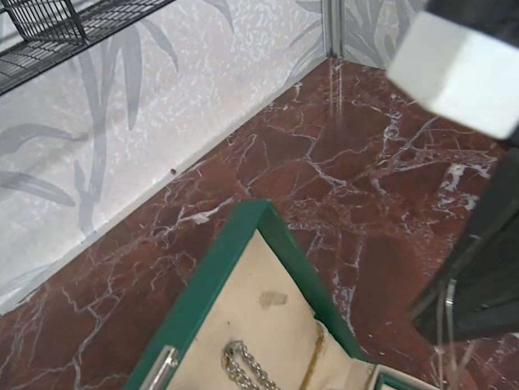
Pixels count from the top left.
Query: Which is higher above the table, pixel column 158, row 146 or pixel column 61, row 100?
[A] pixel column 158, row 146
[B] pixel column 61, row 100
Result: [B]
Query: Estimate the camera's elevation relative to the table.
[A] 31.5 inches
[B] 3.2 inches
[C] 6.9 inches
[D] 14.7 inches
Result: [D]
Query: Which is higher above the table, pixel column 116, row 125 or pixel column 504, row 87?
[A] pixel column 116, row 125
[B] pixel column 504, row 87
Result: [B]
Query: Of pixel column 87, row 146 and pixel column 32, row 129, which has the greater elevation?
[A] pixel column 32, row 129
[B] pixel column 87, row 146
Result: [A]
